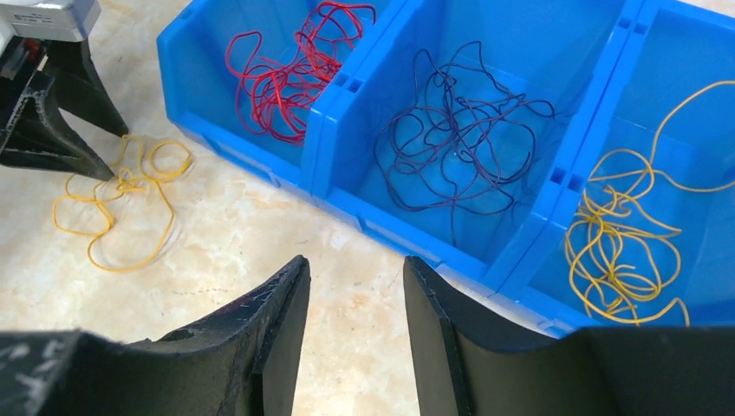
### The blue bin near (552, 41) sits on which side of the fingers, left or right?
Right.

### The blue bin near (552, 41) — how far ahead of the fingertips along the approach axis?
23.8 centimeters.

